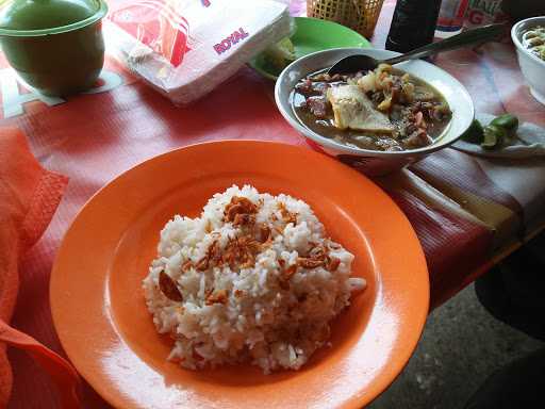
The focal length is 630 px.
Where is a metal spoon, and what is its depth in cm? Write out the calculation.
Location: (422, 51)
Edge pixels: (328, 72), (505, 28)
Size in pixels = √((505 − 328)² + (72 − 28)²) = 182 px
Real size ≈ 15.7 cm
Distance = focal length × real size / size in pixels = 630 × 15.7 / 182 = 54.3 cm
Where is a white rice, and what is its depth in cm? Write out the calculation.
Location: (251, 290)
Edge pixels: (145, 296), (362, 279)
Size in pixels = √((362 − 145)² + (296 − 279)²) = 218 px
Real size ≈ 13.5 cm
Distance = focal length × real size / size in pixels = 630 × 13.5 / 218 = 39.0 cm
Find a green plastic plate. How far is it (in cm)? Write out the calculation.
Location: (313, 42)
Edge pixels: (249, 63), (352, 30)
Size in pixels = √((352 − 249)² + (63 − 30)²) = 108 px
Real size ≈ 10.9 cm
Distance = focal length × real size / size in pixels = 630 × 10.9 / 108 = 63.6 cm
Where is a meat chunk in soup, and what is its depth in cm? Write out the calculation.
Location: (357, 111)
Edge pixels: (328, 92), (391, 132)
Size in pixels = √((391 − 328)² + (132 − 92)²) = 75 px
Real size ≈ 5.8 cm
Distance = focal length × real size / size in pixels = 630 × 5.8 / 75 = 48.7 cm
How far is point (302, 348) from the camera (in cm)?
38.0
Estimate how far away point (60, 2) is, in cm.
50.0
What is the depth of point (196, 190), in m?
0.458
